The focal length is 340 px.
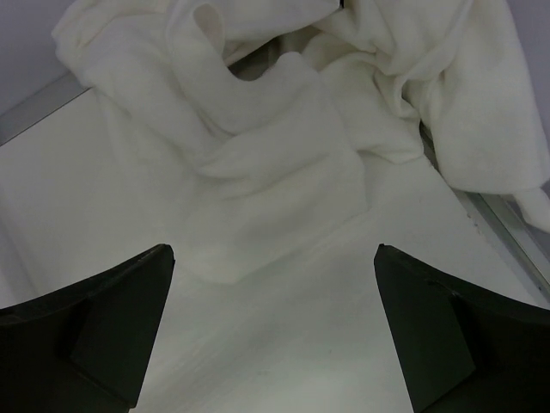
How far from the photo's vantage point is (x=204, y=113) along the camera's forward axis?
238 millimetres

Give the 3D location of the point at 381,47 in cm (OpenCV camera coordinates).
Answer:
(7.1, -10.2, 21.7)

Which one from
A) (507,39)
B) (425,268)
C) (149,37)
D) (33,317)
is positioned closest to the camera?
(33,317)

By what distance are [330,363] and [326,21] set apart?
23.0 centimetres

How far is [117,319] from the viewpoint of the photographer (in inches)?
3.91

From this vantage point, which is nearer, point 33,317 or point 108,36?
point 33,317

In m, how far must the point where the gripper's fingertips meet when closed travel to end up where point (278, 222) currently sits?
0.090

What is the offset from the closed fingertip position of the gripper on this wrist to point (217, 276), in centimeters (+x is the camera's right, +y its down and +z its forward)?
(-3.8, 2.9, 8.6)

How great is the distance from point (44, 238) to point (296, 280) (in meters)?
0.183

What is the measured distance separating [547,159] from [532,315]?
196mm

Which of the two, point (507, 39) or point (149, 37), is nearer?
point (507, 39)

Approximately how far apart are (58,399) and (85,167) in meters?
0.209

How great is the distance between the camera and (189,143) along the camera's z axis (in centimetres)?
24.3

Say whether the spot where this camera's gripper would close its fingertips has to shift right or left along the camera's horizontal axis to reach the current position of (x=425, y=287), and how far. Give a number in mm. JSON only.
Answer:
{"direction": "right", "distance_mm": 44}

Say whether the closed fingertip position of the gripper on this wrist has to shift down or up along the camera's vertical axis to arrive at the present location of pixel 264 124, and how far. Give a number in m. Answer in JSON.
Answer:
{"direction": "up", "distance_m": 0.077}

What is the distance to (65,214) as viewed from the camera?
244 mm

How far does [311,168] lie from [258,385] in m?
0.152

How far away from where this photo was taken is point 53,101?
263mm

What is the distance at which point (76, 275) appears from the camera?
0.238 m

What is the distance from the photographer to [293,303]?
23.1cm

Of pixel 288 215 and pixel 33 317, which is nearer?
pixel 33 317

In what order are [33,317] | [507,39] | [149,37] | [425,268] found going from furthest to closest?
[149,37], [507,39], [425,268], [33,317]

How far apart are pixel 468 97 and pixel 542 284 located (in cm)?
14.0

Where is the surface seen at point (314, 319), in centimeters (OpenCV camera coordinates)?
(2.9, 7.7, 22.9)

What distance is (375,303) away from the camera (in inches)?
9.02

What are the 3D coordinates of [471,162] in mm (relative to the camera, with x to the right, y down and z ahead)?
(132, -28, 222)

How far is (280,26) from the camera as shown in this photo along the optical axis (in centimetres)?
22.4
